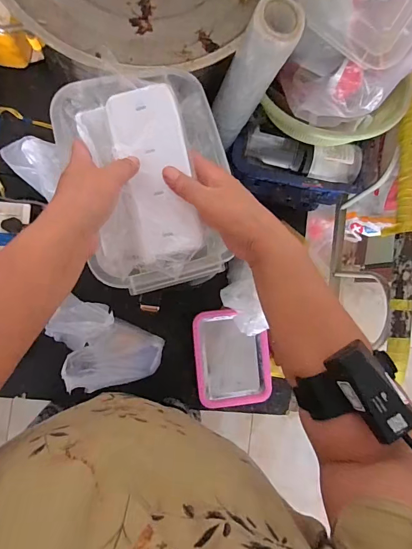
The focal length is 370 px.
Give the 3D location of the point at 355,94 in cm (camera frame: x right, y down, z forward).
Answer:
(23.7, -28.6, 59.0)

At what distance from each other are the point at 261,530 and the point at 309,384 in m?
0.12

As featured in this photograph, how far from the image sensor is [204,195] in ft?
1.15

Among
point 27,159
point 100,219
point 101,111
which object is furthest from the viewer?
point 27,159

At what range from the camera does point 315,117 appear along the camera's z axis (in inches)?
24.44

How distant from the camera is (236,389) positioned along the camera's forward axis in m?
0.90

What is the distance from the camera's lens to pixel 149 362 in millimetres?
805

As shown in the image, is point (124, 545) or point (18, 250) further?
point (18, 250)

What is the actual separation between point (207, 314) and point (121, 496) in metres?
0.62

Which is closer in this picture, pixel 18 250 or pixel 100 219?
pixel 18 250

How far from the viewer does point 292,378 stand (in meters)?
0.33

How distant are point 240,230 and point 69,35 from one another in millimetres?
371

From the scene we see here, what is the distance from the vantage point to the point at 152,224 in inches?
14.94

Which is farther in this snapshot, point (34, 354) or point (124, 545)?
point (34, 354)

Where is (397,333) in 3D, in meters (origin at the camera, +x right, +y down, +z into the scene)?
(0.340, 0.105, 0.659)

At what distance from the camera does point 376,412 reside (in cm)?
26.1

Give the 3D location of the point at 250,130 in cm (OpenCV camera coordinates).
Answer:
(9.0, -29.5, 75.8)

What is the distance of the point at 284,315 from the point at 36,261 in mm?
208

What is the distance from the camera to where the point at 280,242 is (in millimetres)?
335

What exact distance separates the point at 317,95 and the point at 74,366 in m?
0.58

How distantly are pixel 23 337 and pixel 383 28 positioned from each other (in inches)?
24.69

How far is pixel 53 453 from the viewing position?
0.25 m

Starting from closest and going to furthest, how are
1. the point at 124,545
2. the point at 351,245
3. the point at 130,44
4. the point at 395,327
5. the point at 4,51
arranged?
the point at 124,545
the point at 130,44
the point at 395,327
the point at 4,51
the point at 351,245
